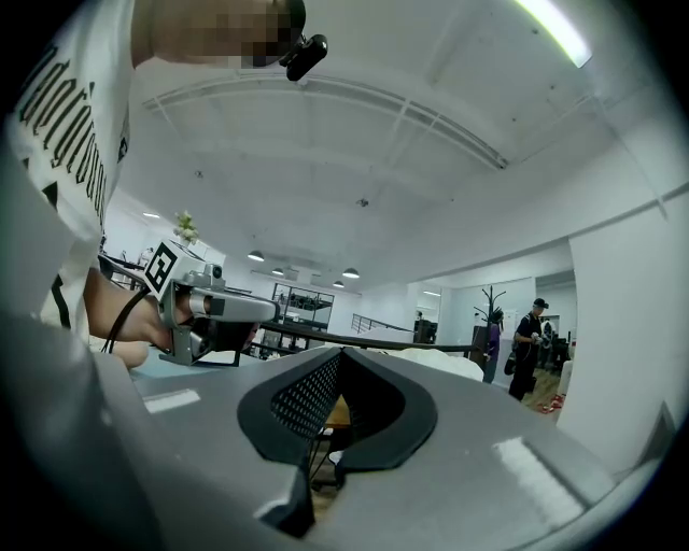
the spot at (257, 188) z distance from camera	338.2 cm
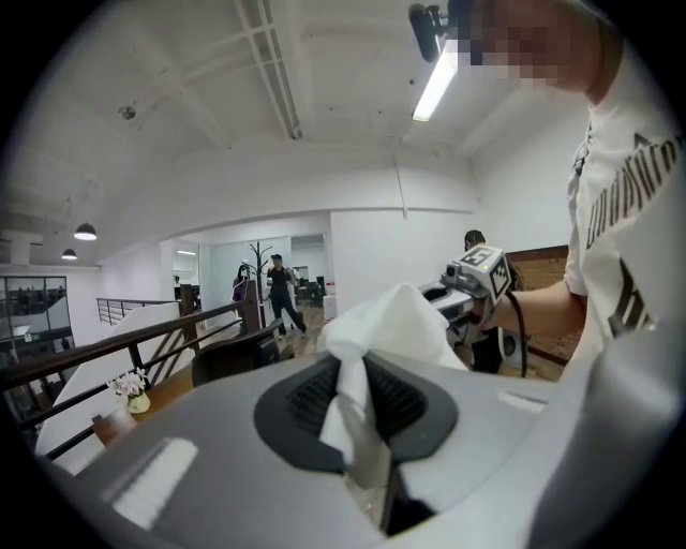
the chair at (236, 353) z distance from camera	32.6 cm
